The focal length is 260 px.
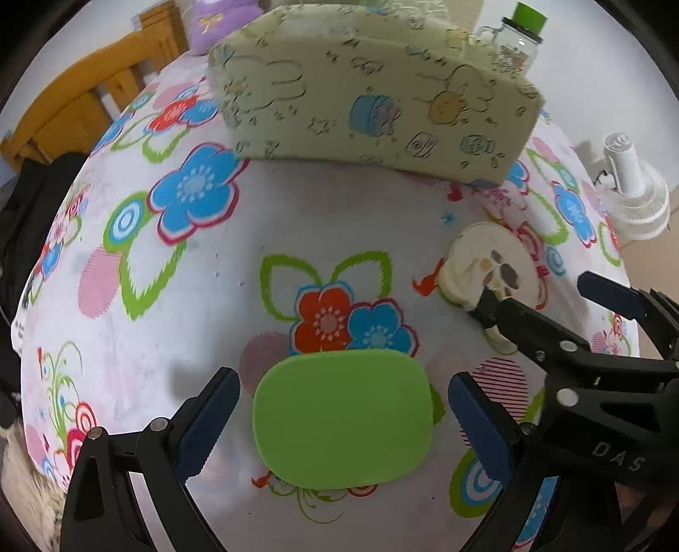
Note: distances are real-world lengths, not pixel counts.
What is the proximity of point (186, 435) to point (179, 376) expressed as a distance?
7.3cm

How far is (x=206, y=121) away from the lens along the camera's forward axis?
0.601 feet

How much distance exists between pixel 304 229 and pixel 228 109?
9.5 cm

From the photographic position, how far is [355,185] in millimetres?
166

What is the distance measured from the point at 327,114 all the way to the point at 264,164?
0.065 metres

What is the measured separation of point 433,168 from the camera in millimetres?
161

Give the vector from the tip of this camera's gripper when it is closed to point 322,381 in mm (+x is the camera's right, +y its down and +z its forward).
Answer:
(-9, 7, -9)

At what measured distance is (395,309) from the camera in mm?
143

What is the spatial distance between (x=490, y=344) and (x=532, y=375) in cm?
4.5

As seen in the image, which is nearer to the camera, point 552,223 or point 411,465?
point 411,465

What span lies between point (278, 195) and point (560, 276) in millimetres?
232

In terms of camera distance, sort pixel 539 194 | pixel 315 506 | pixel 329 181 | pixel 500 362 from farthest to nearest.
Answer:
pixel 539 194, pixel 329 181, pixel 500 362, pixel 315 506

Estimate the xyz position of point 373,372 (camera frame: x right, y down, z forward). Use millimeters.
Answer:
(16, 37, 125)

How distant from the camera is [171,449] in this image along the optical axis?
5.6 cm

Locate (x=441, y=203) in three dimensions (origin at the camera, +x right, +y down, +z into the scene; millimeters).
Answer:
(71, -67, 169)

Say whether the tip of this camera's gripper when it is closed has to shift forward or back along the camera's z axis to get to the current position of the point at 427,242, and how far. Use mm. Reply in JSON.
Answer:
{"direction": "forward", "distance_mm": 27}

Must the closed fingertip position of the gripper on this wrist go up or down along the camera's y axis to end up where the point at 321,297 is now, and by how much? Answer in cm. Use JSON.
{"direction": "up", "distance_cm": 3.4}

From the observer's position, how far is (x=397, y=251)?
0.505 ft

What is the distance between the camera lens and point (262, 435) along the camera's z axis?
0.366 ft

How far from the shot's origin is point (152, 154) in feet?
0.552

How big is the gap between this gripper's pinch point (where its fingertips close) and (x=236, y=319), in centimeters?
6.2

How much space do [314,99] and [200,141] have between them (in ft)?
0.411

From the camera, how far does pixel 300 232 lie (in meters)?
0.153

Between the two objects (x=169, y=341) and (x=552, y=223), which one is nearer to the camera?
(x=169, y=341)

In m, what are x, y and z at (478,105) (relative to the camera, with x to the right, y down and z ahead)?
(0.077, -0.108, 0.102)

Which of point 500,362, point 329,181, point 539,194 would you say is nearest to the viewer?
point 500,362

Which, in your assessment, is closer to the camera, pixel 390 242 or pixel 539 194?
pixel 390 242
